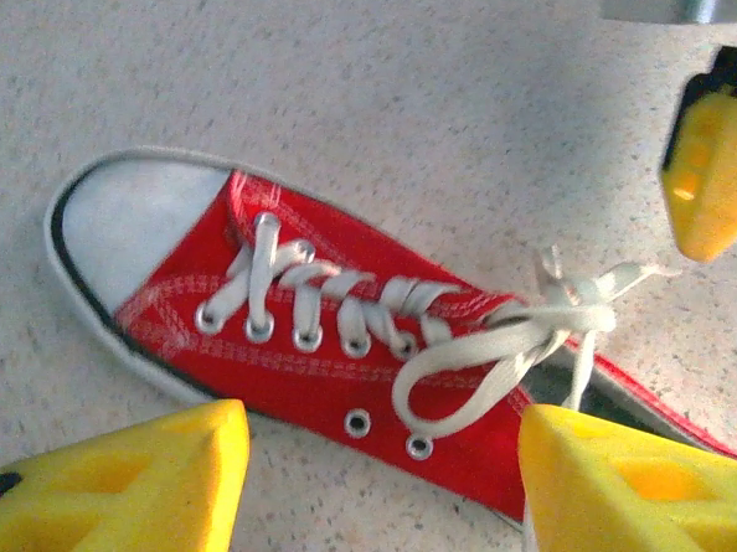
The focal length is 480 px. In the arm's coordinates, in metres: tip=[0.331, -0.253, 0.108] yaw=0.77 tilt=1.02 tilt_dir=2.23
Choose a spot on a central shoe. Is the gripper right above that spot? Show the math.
Central shoe: at (225, 282)
Spot straight below the gripper: (337, 482)
Offset right in the picture ≈ -0.044 m
Offset up in the picture ≈ 0.055 m
Picture right, in the arm's axes = (cos(yaw), sin(yaw)) = (cos(0.77), sin(0.77)) = (0.718, 0.696)
Picture up, in the arm's axes = (-sin(yaw), cos(yaw)) = (-0.696, 0.718)
Move = offset right × picture right + offset up × picture up = -0.044 × (0.718, 0.696) + 0.055 × (-0.696, 0.718) = (-0.070, 0.009) m
Target = tip + move = (0.331, -0.253) + (-0.070, 0.009) = (0.261, -0.244) m
Length of the move = √((-0.070)² + 0.009²) = 0.071 m
Lined up (within 0.02 m)? 0.071 ≥ 0.02, so no
